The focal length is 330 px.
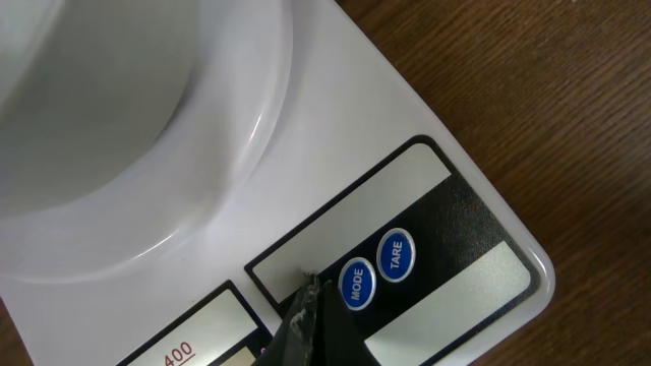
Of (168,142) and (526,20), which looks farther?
(526,20)

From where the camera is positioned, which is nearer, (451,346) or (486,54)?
(451,346)

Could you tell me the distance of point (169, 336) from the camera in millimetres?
103

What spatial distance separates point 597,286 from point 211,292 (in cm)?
12.2

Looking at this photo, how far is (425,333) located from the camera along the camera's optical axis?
0.10 metres

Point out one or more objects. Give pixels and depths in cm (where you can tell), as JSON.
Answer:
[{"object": "TARE button", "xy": [396, 253], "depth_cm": 9.7}, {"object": "scale", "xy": [355, 112], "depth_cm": 10.0}, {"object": "blue MODE button", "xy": [355, 283], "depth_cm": 9.8}, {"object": "pale display window", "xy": [346, 224]}]

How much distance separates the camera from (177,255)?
104mm

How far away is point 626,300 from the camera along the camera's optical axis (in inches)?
4.00

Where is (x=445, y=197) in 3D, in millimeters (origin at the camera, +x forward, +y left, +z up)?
(96, -35, -4)

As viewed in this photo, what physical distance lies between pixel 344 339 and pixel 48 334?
0.11m

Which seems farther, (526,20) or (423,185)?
(526,20)

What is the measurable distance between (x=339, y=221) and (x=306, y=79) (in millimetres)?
45

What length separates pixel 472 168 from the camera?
0.315 ft

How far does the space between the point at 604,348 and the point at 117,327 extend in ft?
0.50

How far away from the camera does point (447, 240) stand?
0.10 m

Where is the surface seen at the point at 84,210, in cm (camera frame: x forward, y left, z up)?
(9.4, 6.9, -0.8)

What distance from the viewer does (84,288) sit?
0.11 meters

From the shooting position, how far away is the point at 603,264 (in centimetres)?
10.4
